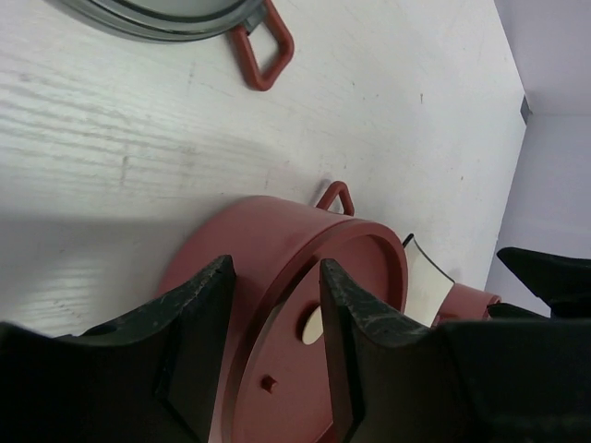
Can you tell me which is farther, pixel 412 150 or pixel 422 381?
pixel 412 150

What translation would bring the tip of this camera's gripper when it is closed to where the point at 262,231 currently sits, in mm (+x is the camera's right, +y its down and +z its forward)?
(-6, -14, 15)

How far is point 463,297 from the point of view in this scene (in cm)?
55.9

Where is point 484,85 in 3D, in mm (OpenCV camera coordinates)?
(273, -194, 500)

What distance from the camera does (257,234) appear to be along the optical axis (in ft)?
0.54

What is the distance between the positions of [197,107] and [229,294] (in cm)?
9.4

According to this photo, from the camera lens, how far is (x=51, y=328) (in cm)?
14.6

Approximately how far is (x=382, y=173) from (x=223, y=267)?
0.24m

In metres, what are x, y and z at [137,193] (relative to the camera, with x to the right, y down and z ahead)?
(-0.067, -0.014, 0.160)

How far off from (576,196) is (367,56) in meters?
0.76

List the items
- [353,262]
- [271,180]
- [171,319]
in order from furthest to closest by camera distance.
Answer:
[271,180]
[353,262]
[171,319]

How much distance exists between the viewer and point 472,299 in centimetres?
55.4

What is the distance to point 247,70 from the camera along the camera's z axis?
0.18 meters

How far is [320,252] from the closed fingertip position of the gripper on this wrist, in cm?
2.0

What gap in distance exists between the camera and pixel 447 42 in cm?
37.5

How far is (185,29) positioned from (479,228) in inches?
25.97

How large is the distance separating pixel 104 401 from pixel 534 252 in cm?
29.4

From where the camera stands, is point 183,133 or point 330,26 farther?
point 330,26

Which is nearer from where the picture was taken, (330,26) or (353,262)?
(353,262)

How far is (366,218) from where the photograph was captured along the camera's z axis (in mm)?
324

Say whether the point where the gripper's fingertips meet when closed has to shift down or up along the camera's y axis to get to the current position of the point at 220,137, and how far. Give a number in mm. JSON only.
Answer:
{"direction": "up", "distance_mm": 62}

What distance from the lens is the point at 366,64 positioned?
0.890ft

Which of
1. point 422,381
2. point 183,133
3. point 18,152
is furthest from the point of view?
point 183,133

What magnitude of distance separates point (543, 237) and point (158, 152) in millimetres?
907

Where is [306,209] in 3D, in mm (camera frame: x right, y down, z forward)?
(9, -8, 182)

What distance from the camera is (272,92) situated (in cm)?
20.8

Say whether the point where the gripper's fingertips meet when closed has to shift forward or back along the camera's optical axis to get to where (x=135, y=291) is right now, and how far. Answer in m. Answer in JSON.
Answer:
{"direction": "forward", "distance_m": 0.021}
